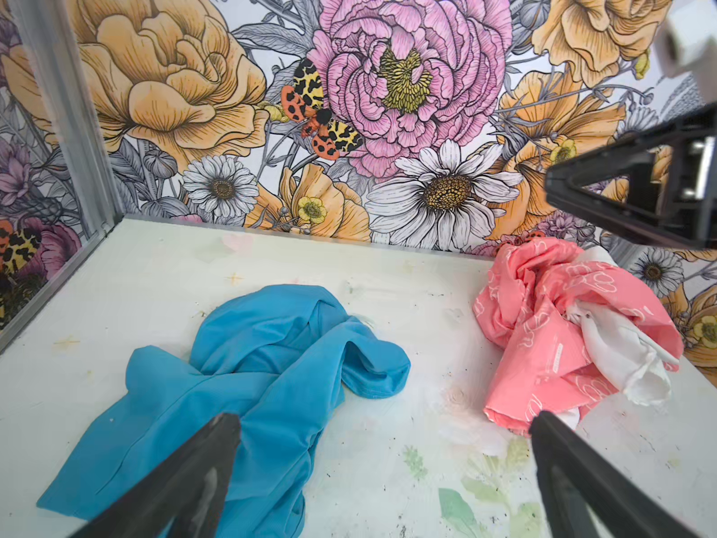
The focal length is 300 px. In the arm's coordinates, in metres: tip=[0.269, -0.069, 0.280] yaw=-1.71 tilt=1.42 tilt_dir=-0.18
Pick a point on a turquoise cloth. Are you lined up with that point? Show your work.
Turquoise cloth: at (280, 346)
Going straight down, the gripper lands: below the image
Offset right in the image: about -0.069 m
Offset up in the image: about 0.182 m
Image right, in the arm's axes = (cos(yaw), sin(yaw)) = (cos(-1.71), sin(-1.71)) = (-0.139, -0.990)
Image up, in the arm's axes = (-sin(yaw), cos(yaw)) = (0.990, -0.139)
Move = offset right * image right + offset up * image up = -0.069 * (-0.139, -0.990) + 0.182 * (0.990, -0.139) = (0.190, 0.043) m
New position = tip + move = (0.269, -0.069) + (0.190, 0.043) = (0.459, -0.026) m
Length of the move = sqrt(0.190^2 + 0.043^2) = 0.195 m
Lined up (within 0.02 m)? 0.195 >= 0.02, so no
